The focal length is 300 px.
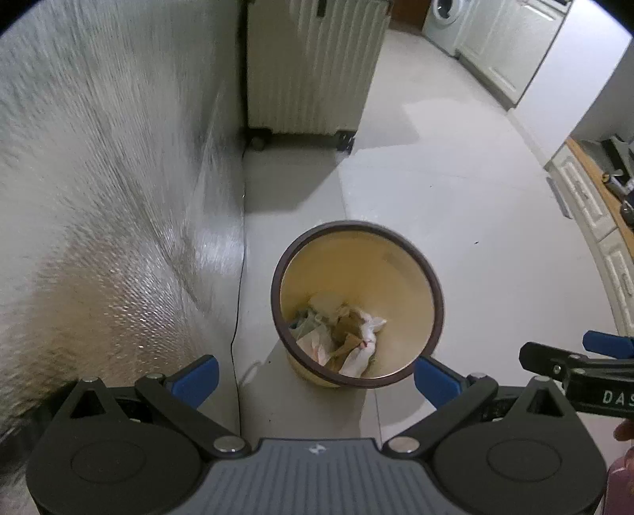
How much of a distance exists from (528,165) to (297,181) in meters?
1.164

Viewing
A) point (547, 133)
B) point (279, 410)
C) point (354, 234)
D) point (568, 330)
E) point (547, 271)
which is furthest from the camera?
point (547, 133)

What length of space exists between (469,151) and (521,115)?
71.1cm

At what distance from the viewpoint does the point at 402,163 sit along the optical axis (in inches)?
35.58

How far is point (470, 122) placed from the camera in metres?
1.139

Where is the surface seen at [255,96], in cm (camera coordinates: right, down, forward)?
(-16.5, -52.7, 67.3)

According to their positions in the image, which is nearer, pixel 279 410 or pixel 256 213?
pixel 279 410

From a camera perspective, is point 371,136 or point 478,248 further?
point 371,136

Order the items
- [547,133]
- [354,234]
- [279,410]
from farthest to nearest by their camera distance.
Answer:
[547,133] > [279,410] > [354,234]

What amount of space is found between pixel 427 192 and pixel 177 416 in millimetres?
949

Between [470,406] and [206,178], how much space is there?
366 millimetres

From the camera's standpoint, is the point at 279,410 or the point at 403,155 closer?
the point at 279,410

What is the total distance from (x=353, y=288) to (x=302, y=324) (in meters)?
0.125

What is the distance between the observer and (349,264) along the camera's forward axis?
520 mm

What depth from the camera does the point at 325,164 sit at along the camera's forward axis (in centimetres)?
85.1

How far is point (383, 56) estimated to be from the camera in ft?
4.496

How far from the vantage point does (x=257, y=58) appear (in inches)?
22.14

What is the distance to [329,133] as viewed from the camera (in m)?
0.826

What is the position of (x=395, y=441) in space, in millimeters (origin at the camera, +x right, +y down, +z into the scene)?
(19, 36, 62)

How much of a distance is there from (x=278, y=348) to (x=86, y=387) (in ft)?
1.794

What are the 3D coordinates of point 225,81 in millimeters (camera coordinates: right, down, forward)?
(-159, -365, 406)

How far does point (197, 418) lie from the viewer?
70mm

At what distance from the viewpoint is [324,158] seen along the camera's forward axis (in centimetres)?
86.1
